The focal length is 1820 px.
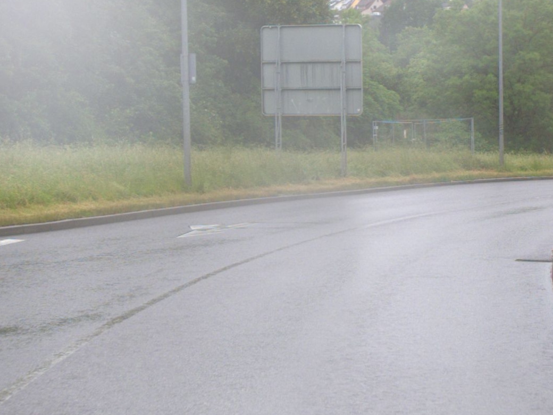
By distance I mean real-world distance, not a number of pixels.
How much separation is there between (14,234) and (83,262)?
4.47 m

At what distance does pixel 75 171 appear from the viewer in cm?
3724

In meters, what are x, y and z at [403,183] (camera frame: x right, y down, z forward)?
(3.51, -0.67, 50.63)

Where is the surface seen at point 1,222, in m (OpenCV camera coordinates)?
(-3.92, 0.21, 25.95)

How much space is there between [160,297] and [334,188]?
2747cm

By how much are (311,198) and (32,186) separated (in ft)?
41.8

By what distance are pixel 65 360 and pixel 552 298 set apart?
25.1ft

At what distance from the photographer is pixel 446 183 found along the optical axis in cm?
5464

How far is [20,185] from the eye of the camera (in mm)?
29991

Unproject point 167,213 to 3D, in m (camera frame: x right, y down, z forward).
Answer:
(-1.95, 0.10, 32.45)

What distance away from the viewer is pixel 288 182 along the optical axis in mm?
44607

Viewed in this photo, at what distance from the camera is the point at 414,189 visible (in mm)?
50713

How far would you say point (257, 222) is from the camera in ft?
104

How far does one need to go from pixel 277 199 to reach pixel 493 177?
21.2 metres

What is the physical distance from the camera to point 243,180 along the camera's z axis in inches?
1648

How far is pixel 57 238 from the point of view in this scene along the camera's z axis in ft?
84.4

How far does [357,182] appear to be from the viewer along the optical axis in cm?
4700

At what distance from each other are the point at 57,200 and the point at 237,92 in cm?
4435
